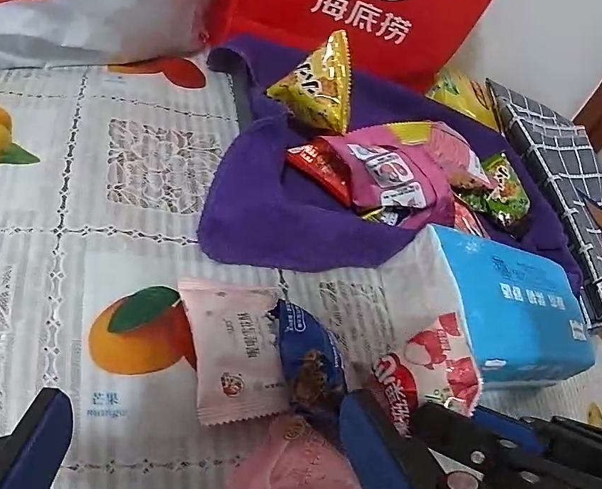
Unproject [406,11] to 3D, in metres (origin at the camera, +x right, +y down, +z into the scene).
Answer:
(0.107, -0.214, 0.359)

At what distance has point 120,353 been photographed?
18.0 cm

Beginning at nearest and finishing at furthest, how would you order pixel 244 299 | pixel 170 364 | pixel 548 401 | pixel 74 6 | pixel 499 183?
pixel 170 364 → pixel 244 299 → pixel 74 6 → pixel 548 401 → pixel 499 183

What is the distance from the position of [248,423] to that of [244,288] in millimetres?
69

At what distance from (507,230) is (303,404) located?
30.2 cm

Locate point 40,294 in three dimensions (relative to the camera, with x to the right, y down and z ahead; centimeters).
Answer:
(-12.1, 2.2, 17.9)

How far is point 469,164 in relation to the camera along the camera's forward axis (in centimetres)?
35.8

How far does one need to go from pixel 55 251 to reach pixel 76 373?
67mm

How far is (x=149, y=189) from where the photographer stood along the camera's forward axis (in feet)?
0.807

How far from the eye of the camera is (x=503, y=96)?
1.718 ft

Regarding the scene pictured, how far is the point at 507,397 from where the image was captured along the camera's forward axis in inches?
10.89

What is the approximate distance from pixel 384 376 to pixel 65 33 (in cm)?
30.6

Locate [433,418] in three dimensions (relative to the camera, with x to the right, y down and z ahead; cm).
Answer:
(6.0, 7.2, 17.3)

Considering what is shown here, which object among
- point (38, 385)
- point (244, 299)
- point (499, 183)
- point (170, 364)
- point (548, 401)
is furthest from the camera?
point (499, 183)

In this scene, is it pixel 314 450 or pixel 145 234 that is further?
pixel 145 234

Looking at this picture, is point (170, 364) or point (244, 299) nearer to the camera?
point (170, 364)

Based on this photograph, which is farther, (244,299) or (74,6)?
(74,6)

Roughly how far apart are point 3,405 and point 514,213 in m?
0.398

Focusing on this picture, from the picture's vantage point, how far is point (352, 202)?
0.293 meters

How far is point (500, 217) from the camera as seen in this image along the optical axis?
14.62 inches

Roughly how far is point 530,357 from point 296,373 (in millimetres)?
142

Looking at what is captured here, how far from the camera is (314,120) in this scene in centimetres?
29.9

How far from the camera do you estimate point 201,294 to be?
0.212 meters
